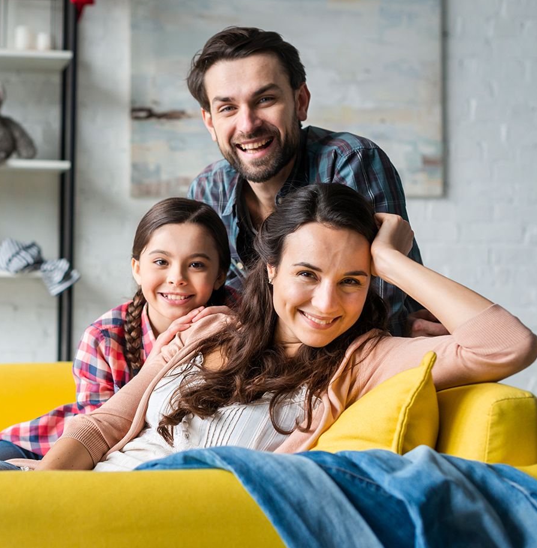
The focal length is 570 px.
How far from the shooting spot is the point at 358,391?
117cm

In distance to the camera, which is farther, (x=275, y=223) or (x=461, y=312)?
(x=275, y=223)

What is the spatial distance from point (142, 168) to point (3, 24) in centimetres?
95

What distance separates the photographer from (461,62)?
117 inches

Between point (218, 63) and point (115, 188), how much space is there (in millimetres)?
1244

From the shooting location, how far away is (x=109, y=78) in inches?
109

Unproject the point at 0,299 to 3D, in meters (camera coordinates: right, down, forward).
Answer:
(-1.28, 0.12, 2.72)

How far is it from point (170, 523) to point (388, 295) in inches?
36.9

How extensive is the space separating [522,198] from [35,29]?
259cm

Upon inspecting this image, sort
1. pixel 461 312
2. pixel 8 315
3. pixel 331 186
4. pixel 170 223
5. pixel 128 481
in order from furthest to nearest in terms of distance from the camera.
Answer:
pixel 8 315, pixel 170 223, pixel 331 186, pixel 461 312, pixel 128 481

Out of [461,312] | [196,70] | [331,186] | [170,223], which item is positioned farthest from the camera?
[196,70]

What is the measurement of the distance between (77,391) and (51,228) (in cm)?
147

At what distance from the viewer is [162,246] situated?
58.4 inches

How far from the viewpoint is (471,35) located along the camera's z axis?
298cm

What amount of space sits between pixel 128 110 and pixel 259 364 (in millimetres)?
1935

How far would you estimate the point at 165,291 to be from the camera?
4.86 ft

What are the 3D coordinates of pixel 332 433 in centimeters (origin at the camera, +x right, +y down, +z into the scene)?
(12, 29, 105)

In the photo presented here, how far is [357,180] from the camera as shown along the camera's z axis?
5.24 feet

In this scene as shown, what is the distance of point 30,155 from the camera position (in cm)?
254

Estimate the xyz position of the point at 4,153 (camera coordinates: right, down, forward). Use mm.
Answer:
(-1142, -520, 2461)

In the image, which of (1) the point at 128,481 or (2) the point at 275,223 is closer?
(1) the point at 128,481

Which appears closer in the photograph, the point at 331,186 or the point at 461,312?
the point at 461,312

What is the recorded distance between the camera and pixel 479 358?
101cm
